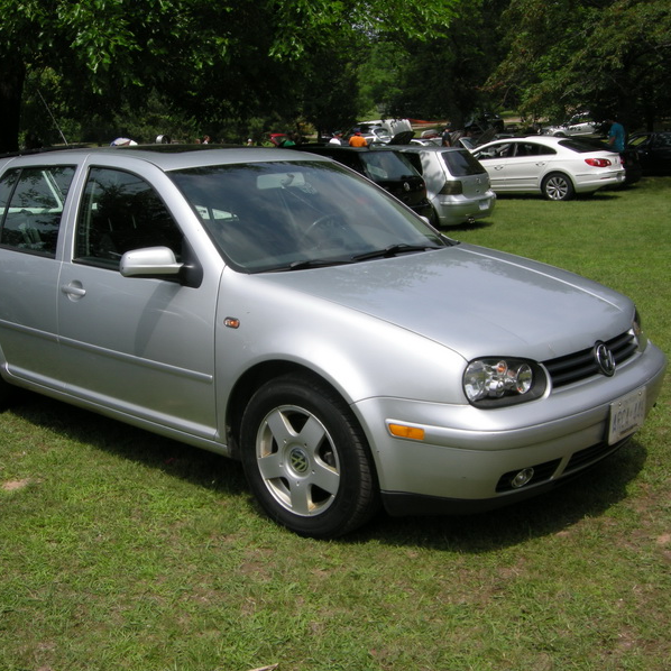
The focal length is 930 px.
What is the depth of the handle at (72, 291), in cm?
422.4
